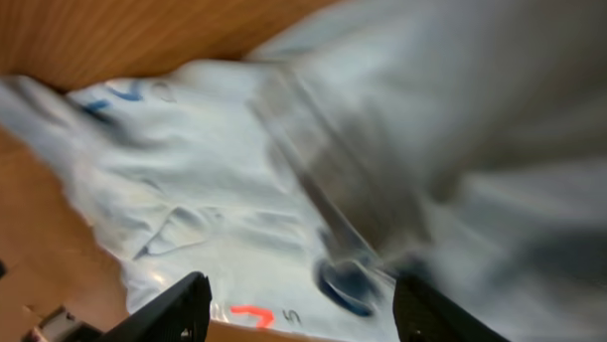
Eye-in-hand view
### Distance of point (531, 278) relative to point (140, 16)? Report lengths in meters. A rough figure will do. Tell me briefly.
The distance of point (140, 16) from point (531, 278) is about 0.22 meters.

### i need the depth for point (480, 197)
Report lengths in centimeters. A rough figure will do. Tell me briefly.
The range from the camera to point (480, 197) is 12 centimeters.

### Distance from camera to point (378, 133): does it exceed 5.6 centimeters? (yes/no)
yes

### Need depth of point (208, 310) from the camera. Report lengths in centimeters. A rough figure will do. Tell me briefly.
From the lens, point (208, 310) is about 10 centimeters away.

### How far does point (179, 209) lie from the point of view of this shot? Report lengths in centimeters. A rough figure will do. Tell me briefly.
The camera is separated from point (179, 209) by 25 centimeters.

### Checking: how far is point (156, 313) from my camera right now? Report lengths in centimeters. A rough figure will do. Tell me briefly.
Point (156, 313) appears at a camera distance of 7 centimeters.

